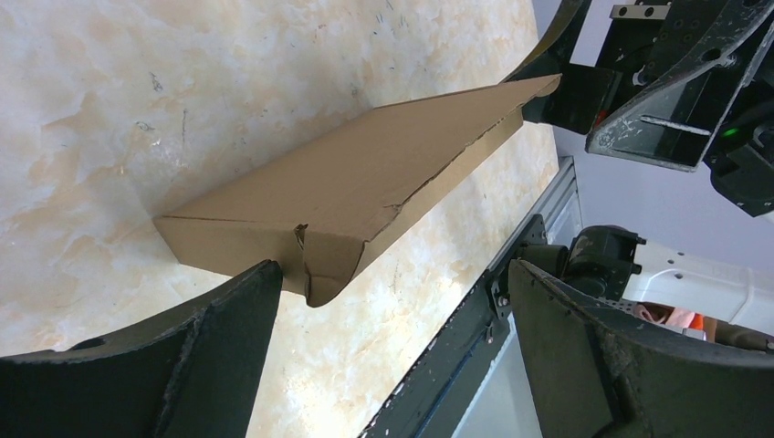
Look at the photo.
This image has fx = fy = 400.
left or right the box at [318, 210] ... Left.
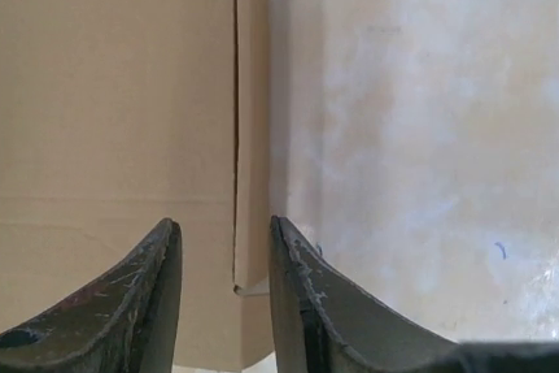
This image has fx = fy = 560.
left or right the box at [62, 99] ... Left.
